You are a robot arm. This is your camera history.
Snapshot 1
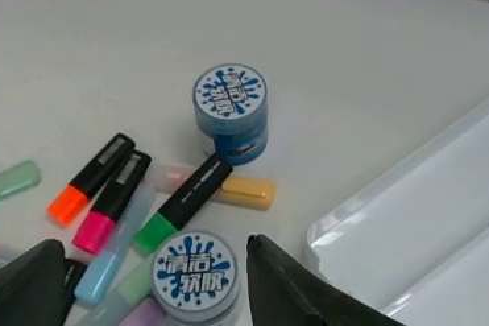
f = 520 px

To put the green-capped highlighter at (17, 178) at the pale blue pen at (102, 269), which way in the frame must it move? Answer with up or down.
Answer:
Down
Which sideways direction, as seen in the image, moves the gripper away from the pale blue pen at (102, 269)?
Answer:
Right
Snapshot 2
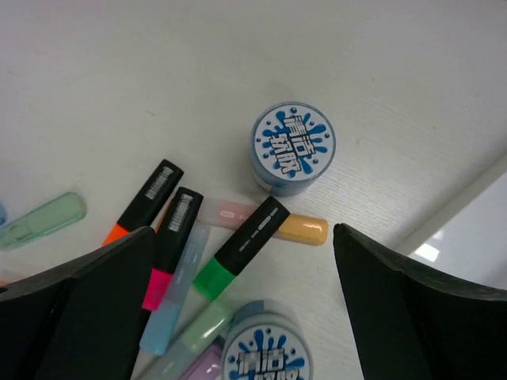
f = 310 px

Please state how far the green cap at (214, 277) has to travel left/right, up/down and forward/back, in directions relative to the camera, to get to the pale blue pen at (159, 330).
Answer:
4.6 cm to the left, 4.4 cm down and 0.5 cm back
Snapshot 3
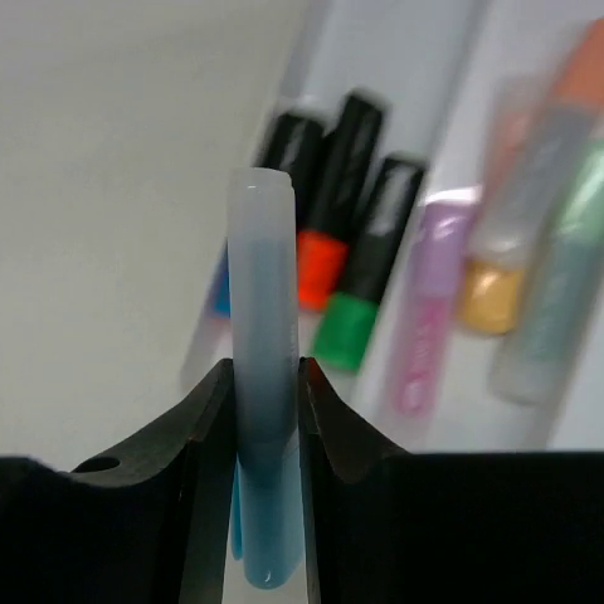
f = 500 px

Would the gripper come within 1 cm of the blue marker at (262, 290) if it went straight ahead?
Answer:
No
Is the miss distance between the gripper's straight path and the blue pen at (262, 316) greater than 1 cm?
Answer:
Yes
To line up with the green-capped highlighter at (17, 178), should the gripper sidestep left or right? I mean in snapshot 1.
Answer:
Left
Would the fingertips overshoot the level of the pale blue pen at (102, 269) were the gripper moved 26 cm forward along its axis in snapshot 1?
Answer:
Yes
